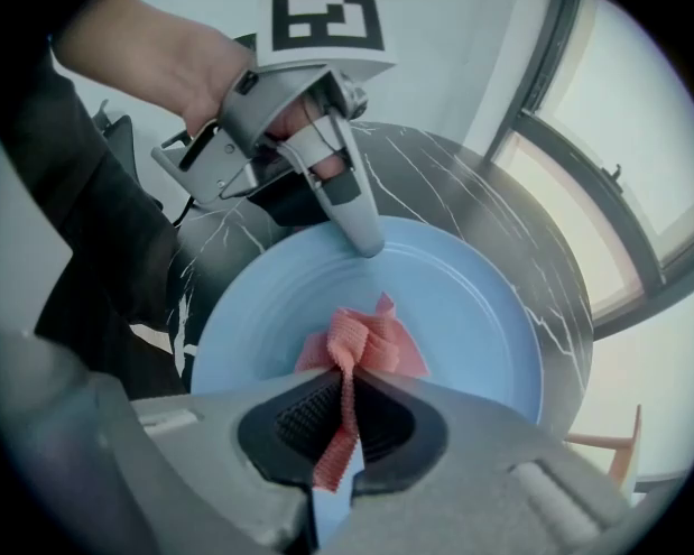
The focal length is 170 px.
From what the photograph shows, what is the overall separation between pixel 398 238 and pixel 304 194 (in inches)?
3.39

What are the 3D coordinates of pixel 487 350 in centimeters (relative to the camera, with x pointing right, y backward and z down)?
(11.8, -11.1, 6.1)

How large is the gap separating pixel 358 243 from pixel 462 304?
104 millimetres

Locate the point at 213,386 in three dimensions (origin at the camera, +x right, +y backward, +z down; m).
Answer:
(-0.088, -0.083, 0.071)

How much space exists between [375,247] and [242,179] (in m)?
0.10

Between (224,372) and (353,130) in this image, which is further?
(353,130)

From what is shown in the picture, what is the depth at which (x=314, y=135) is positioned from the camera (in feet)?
0.24

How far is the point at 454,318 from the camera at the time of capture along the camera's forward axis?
0.13 metres

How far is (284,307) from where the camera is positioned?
12.3 centimetres

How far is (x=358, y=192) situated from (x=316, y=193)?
2.5cm

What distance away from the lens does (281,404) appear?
0.05 m

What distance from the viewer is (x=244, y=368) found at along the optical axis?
3.90 inches

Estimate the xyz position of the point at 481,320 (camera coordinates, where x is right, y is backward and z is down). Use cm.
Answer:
(11.7, -12.1, 3.7)

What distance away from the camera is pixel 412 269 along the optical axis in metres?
0.14

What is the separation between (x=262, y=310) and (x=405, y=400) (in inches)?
4.19

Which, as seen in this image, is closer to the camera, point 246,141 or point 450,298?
point 246,141

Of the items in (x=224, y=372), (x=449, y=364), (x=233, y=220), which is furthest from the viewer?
(x=233, y=220)

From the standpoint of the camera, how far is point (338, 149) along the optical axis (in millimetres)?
80

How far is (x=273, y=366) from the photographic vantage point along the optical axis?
0.11m

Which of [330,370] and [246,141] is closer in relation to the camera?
[246,141]

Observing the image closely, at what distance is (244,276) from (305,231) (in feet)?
0.17

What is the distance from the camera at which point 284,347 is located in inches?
4.47

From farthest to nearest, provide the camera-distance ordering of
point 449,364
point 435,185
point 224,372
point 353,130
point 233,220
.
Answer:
point 353,130 → point 435,185 → point 233,220 → point 449,364 → point 224,372
